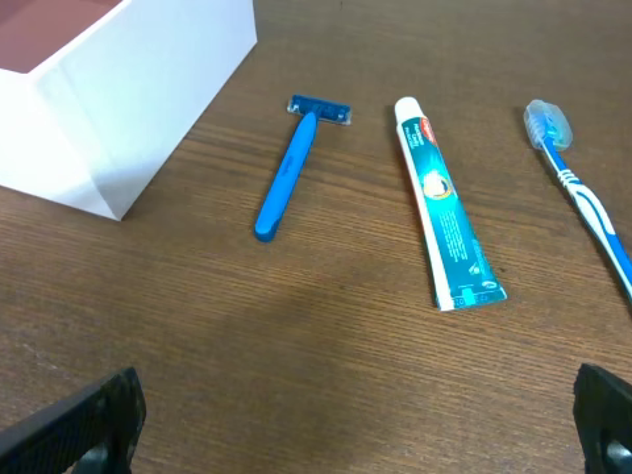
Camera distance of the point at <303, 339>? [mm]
206 mm

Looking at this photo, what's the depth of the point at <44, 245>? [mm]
237 mm

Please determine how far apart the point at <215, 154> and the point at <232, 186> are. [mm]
29 mm

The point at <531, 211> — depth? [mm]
250 mm

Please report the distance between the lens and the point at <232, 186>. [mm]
261 mm

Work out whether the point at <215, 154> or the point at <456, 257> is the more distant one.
the point at <215, 154>

